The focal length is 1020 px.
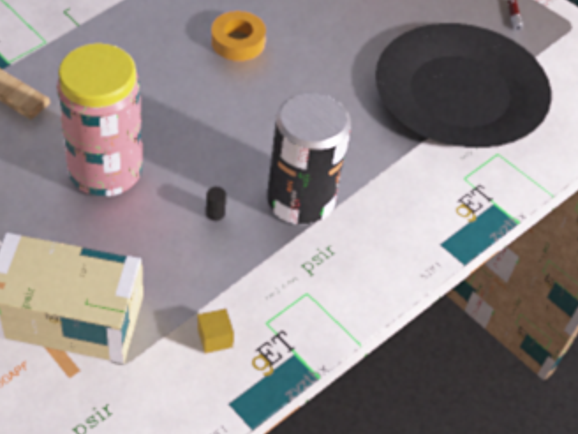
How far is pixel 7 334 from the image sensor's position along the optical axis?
88.2 centimetres

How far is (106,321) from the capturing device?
2.755ft

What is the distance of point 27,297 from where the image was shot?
84.6cm

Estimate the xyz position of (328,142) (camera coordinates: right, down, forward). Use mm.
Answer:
(34, -65, 901)

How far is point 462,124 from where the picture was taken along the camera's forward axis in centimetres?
108.5

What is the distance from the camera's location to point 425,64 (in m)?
1.132

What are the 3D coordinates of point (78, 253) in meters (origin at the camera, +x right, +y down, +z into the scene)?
(-0.184, 0.032, 0.877)

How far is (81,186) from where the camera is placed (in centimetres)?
98.1

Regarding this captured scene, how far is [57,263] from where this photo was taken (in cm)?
86.8

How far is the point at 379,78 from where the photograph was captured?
109.8 centimetres

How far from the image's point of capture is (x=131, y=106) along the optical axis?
2.981 feet

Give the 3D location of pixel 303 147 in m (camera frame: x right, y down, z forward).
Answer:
(0.012, -0.061, 0.899)
